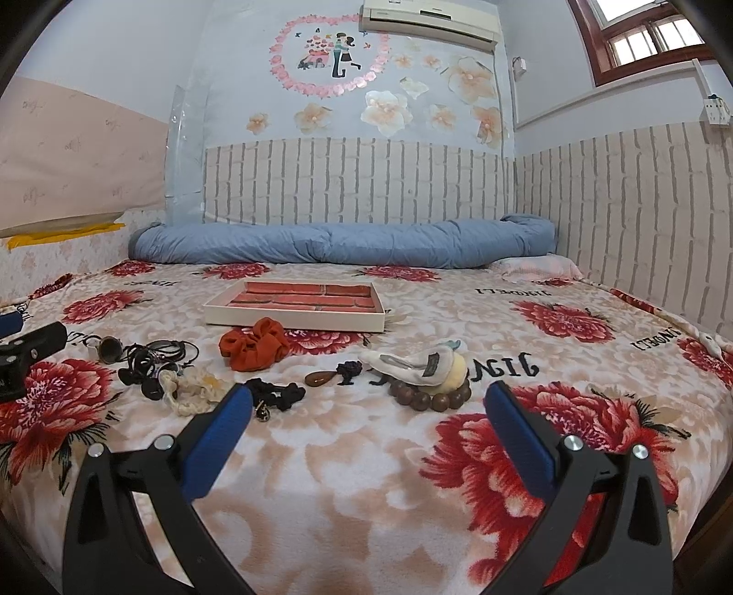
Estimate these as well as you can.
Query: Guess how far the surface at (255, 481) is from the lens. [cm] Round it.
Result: 16 centimetres from the camera.
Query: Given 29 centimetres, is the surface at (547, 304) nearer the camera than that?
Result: no
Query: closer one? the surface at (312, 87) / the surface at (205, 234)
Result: The surface at (205, 234) is closer to the camera.
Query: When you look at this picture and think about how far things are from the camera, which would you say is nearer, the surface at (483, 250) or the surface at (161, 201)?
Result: The surface at (483, 250) is closer to the camera.
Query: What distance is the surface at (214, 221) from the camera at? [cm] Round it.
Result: Approximately 142 centimetres.
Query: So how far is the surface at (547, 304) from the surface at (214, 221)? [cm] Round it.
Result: 165 centimetres or so.
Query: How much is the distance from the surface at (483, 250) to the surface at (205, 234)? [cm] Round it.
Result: My estimate is 118 centimetres.
